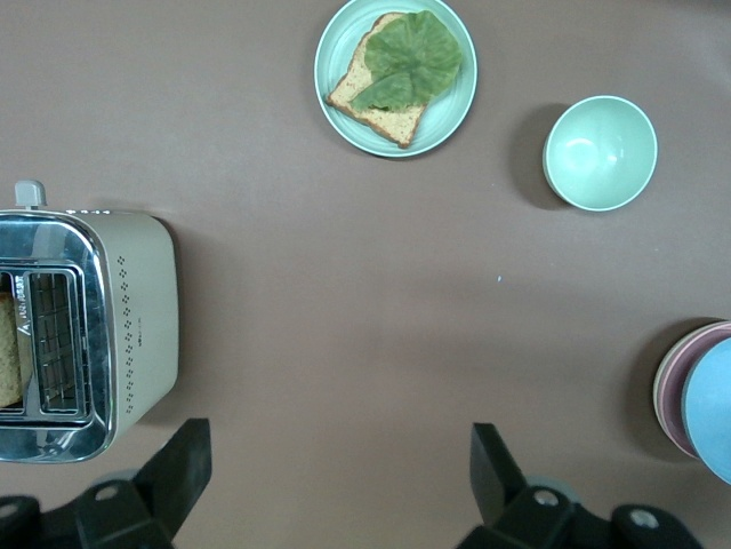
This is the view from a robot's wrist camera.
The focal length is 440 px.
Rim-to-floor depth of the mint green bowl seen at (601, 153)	3cm
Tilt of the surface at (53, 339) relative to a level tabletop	58 deg
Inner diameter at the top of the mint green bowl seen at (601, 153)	13cm
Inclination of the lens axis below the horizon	83 deg
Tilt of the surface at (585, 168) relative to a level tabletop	4 deg
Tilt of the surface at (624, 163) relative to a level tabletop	35 deg
